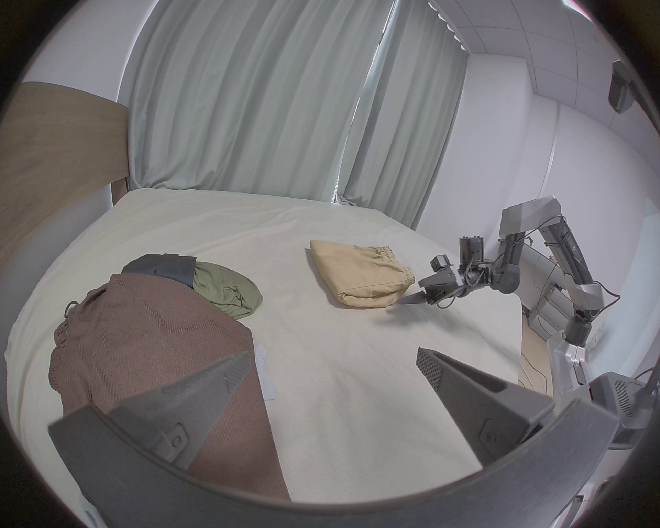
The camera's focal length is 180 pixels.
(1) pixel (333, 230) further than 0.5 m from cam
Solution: yes
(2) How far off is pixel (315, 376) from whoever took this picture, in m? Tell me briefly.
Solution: Pixel (315, 376) sits 0.23 m from the camera.
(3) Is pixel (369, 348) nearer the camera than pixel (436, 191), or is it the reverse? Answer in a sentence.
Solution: The nearer to the camera, of pixel (369, 348) and pixel (436, 191), is pixel (369, 348).
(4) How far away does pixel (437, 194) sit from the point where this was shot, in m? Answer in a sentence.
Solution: The distance from the camera to pixel (437, 194) comes out to 1.90 m.
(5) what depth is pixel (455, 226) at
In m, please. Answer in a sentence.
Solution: Relative to the camera, pixel (455, 226) sits at a depth of 1.83 m.
